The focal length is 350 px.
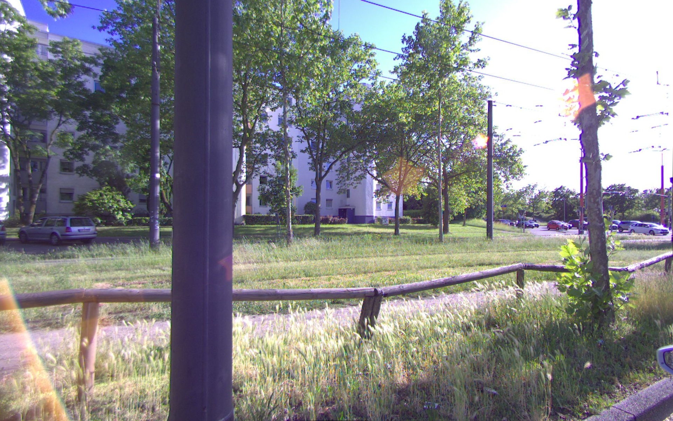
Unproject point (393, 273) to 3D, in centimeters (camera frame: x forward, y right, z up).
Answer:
(822, 130, -137)

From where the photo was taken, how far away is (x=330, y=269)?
29.1 feet

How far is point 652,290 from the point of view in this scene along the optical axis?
5.01m

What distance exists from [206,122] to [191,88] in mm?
172

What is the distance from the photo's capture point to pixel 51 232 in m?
17.5

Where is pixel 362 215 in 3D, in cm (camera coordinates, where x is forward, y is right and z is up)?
(5165, 353, -38)

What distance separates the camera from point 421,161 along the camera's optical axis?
108 feet

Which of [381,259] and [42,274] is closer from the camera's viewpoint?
[42,274]

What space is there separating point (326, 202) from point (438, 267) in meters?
44.4

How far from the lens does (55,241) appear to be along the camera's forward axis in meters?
17.4

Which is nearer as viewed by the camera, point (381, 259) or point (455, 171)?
point (381, 259)

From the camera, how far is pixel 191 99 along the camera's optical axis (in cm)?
179

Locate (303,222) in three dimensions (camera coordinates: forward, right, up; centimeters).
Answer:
(3893, -402, -107)

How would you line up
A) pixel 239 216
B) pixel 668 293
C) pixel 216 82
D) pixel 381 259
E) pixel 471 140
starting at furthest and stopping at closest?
1. pixel 239 216
2. pixel 471 140
3. pixel 381 259
4. pixel 668 293
5. pixel 216 82

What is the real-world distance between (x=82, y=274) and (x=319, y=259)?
602cm

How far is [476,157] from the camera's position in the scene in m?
28.4

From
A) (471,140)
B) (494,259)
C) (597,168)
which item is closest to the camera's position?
(597,168)

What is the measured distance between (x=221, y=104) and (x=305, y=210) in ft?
152

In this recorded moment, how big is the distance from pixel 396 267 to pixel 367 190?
143ft

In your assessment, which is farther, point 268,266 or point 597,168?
point 268,266

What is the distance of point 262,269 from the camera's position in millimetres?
8327

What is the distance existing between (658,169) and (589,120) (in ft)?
236

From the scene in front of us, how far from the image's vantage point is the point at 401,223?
152 feet
